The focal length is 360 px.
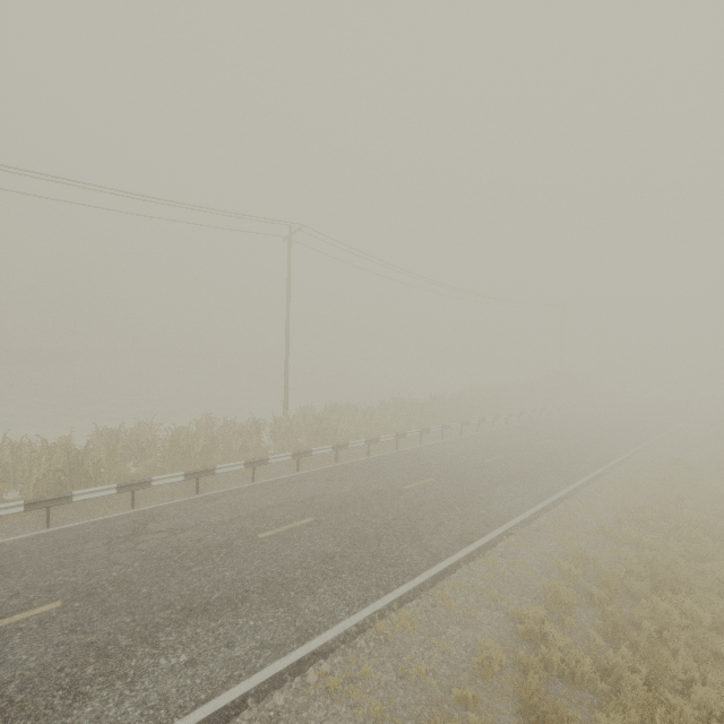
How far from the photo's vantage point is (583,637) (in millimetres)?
7410

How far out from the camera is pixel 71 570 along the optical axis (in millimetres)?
7969

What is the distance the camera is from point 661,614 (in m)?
7.84

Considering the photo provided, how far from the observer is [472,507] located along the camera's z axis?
493 inches

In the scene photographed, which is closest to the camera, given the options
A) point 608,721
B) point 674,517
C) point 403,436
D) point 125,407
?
point 608,721

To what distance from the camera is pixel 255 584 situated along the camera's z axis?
7941mm

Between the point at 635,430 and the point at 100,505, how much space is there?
109 feet

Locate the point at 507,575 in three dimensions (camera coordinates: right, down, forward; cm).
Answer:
(372, 546, 927)

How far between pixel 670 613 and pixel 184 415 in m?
26.9

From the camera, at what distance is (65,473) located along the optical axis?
11.7 meters

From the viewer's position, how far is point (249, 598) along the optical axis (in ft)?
24.6

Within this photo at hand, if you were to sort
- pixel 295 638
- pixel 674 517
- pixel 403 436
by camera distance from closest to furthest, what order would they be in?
pixel 295 638, pixel 674 517, pixel 403 436

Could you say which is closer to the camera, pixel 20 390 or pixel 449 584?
pixel 449 584

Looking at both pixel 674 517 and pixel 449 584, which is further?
pixel 674 517

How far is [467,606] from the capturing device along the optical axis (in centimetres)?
792

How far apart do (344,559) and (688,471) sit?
66.4 feet

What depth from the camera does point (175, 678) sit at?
5758 mm

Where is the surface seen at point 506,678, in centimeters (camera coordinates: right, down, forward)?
(252, 552, 632)

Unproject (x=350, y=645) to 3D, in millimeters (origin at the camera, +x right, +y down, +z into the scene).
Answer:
(-223, 5321, 6797)

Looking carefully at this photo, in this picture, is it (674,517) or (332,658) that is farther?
(674,517)
